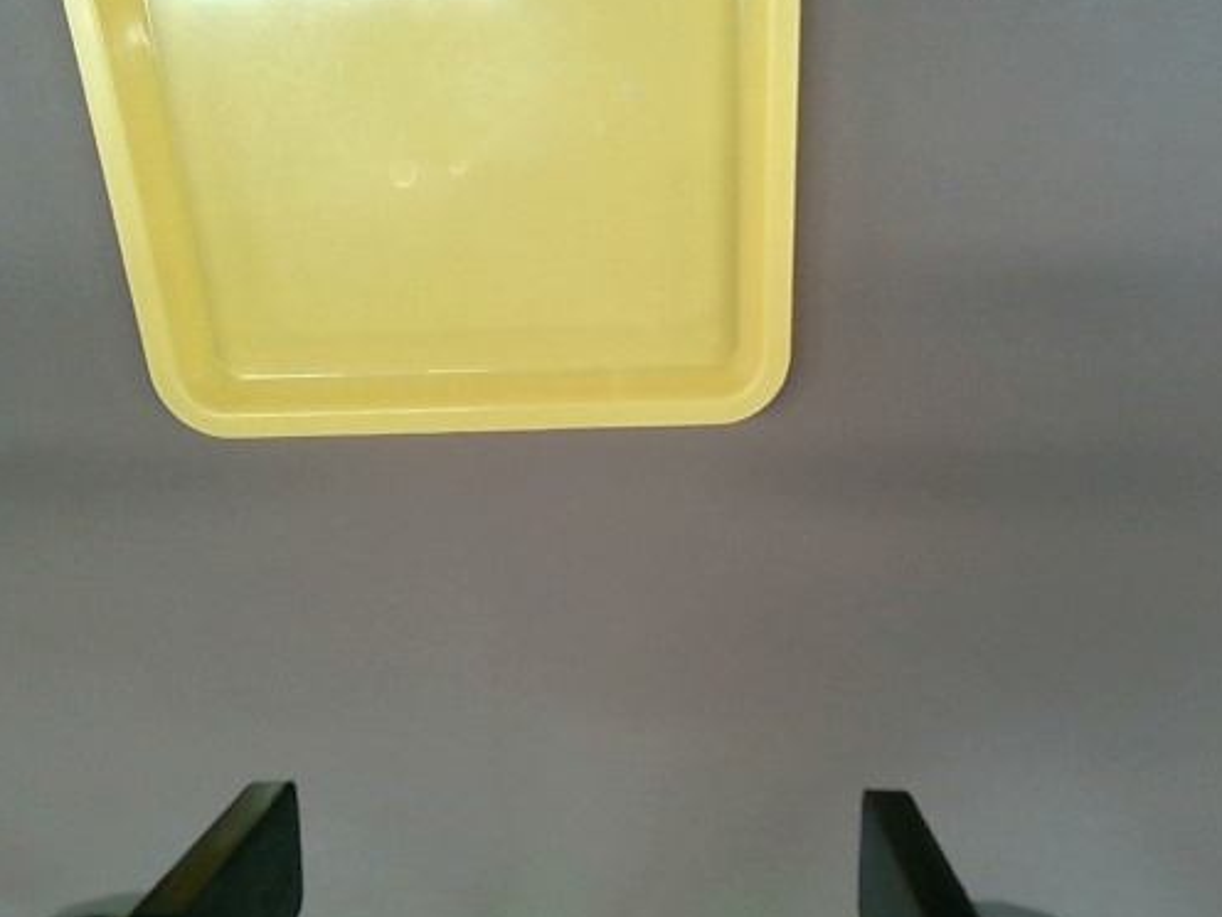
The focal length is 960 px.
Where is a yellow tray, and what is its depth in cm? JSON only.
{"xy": [114, 158], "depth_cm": 45.3}
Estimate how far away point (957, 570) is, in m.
0.570
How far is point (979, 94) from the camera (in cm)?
47.1
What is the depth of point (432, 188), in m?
0.487
